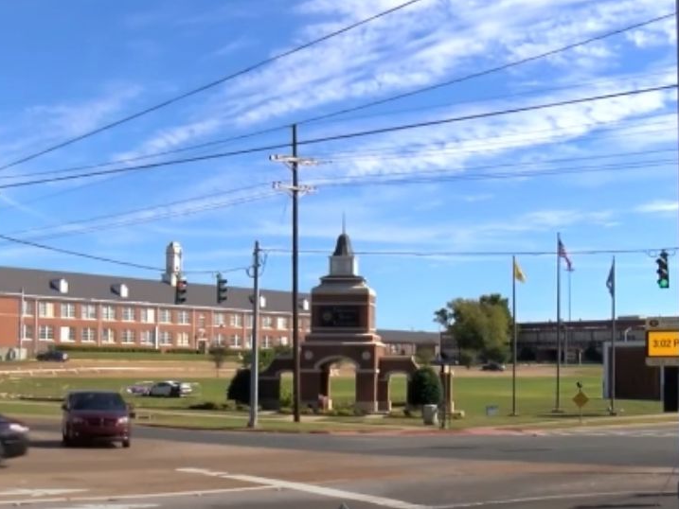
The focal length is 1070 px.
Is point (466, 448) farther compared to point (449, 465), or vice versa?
point (466, 448)

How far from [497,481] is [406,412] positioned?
35.2 meters

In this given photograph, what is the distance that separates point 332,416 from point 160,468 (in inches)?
1265

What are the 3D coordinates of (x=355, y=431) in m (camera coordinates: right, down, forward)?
(0.66, 7.25, 43.66)

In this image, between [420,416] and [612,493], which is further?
[420,416]

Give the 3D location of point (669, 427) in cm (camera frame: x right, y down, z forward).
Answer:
(1479, 776, 4802)

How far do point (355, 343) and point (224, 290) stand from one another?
641 inches

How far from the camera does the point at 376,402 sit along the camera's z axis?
59249 mm

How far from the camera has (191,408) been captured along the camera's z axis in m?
61.6

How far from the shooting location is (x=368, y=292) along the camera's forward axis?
59780 millimetres

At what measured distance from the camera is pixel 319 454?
2925 cm

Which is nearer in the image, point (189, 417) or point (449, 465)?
point (449, 465)

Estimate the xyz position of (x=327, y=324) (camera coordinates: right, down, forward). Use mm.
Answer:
(-691, 3903, 59969)

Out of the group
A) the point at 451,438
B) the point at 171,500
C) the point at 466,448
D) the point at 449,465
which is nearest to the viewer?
the point at 171,500

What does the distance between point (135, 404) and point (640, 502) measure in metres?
52.2

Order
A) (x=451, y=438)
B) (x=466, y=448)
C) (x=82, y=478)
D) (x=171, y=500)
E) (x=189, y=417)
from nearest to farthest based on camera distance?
(x=171, y=500), (x=82, y=478), (x=466, y=448), (x=451, y=438), (x=189, y=417)

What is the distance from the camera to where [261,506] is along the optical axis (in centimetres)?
1689

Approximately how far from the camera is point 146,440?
34565mm

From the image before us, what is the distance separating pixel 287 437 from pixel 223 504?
2205 centimetres

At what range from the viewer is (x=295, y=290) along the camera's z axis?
47.5 m

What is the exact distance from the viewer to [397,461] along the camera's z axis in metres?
27.2

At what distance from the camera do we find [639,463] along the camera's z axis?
26465mm

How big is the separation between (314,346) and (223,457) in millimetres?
31964
